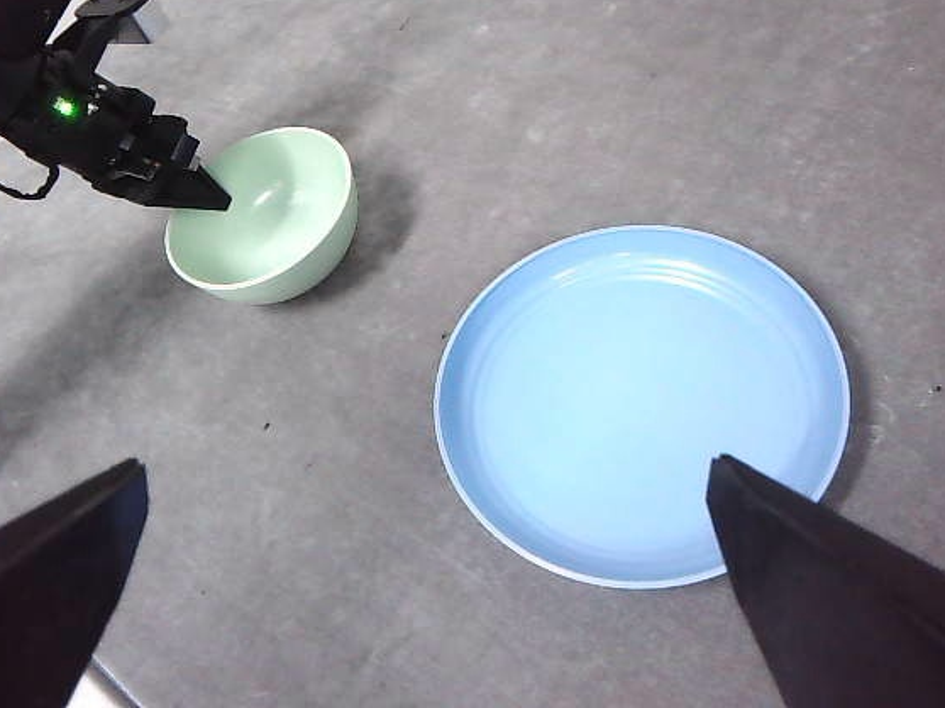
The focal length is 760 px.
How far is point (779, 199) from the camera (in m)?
0.45
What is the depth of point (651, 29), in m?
0.57
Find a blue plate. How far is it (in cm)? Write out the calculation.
Position in the image: (642, 402)
Edges: (481, 523), (795, 283)
Size in pixels = sqrt((795 - 481)**2 + (523 - 283)**2) = 395 px
True size ~ 20.1 cm
Distance from the camera = focal length * true size / size in pixels = 760 * 20.1 / 395 = 38.7 cm
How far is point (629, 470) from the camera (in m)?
0.39
